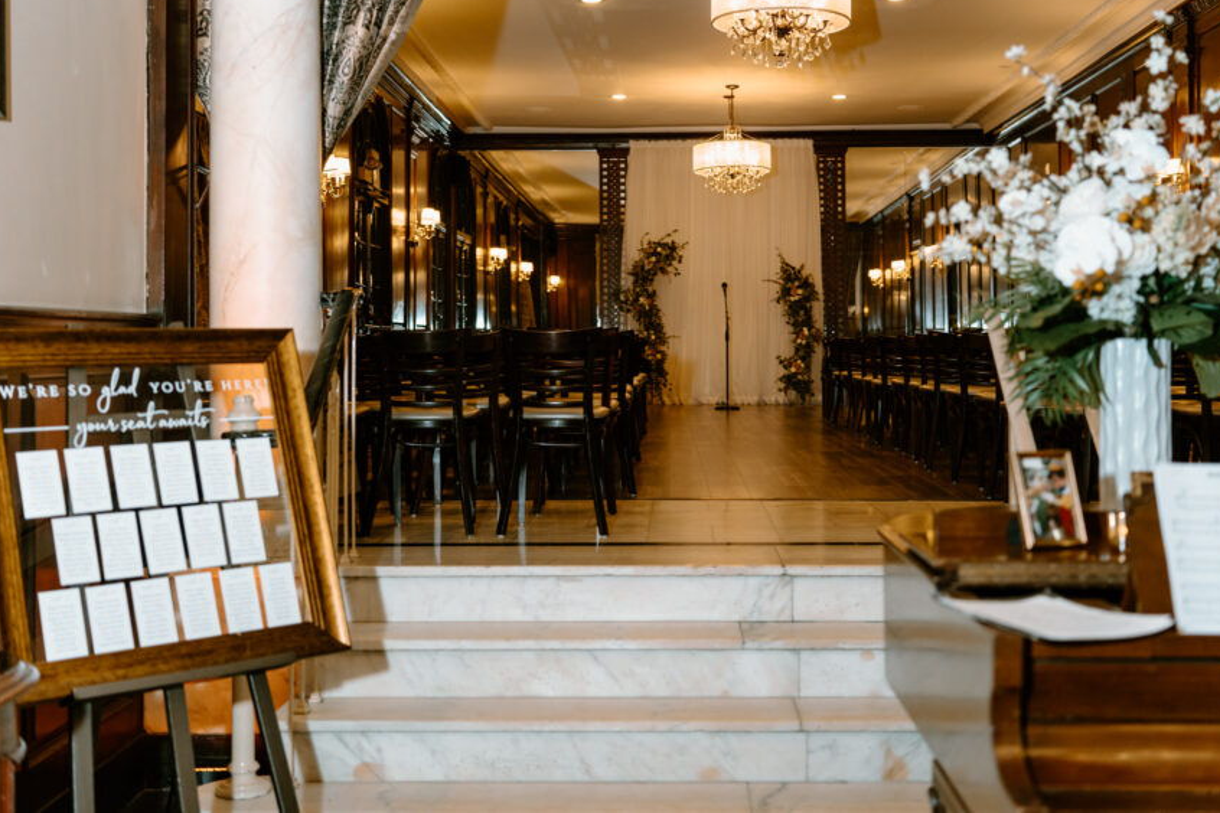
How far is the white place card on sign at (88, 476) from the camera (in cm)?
224.0
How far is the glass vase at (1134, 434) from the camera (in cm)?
245.9
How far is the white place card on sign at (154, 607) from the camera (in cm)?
222.9
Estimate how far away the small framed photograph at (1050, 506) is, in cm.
232.0
